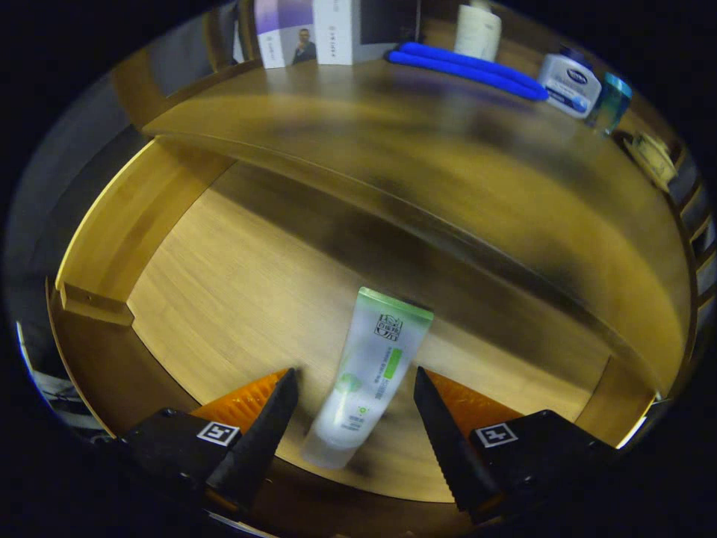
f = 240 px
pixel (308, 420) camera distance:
14.7 centimetres
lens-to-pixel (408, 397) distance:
15.0 centimetres
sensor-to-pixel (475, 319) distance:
16.6 centimetres
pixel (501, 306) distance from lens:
16.8 centimetres
